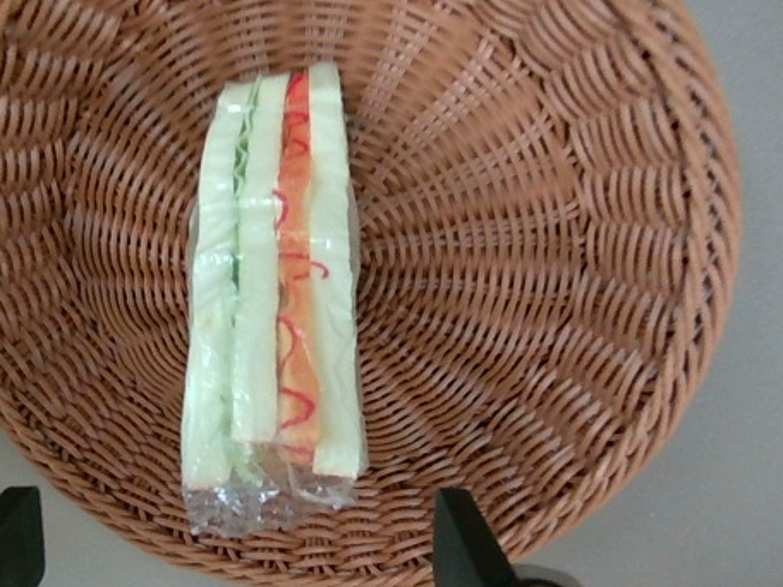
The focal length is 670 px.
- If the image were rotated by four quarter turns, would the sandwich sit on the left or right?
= left
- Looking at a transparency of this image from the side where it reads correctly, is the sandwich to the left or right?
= left
